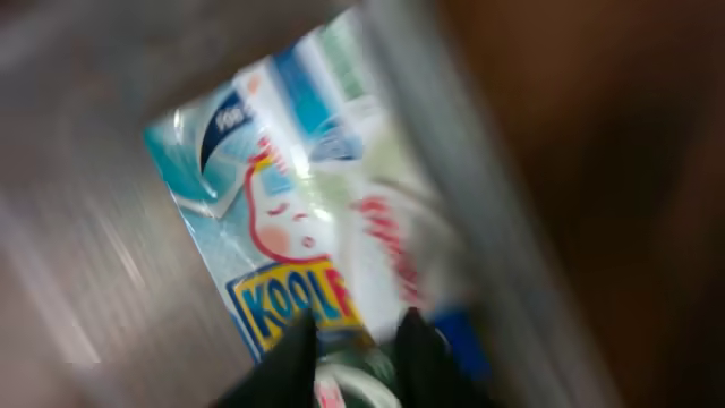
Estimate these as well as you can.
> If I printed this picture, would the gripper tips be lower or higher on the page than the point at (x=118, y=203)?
Lower.
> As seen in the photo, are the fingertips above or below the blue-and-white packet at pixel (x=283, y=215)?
Below.
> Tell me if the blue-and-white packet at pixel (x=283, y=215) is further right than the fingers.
No.
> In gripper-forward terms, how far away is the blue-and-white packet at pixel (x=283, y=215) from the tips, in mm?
83 mm.
